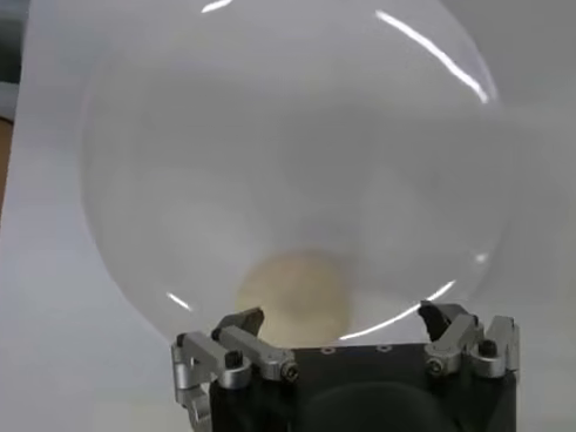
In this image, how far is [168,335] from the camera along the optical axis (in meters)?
0.296

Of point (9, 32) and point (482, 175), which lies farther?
point (9, 32)

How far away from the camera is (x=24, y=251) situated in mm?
302

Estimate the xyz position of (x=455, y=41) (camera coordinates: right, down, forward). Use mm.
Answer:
(132, -137, 294)

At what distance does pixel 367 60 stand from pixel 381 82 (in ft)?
0.067

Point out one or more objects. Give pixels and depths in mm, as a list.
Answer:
- bun (295, 294): 297 mm
- plate (296, 142): 303 mm

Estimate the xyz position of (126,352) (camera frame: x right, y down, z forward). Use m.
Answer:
(-0.122, 0.104, 0.302)

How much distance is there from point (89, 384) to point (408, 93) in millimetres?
333

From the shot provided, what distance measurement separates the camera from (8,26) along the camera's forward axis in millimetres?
778

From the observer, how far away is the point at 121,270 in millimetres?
295

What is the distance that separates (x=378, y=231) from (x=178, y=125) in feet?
0.569

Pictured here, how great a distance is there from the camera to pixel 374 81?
0.990 ft

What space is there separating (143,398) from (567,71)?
439 millimetres

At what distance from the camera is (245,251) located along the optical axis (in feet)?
0.989

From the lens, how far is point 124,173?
11.66 inches

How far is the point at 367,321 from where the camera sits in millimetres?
301

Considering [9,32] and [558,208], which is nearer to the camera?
[558,208]
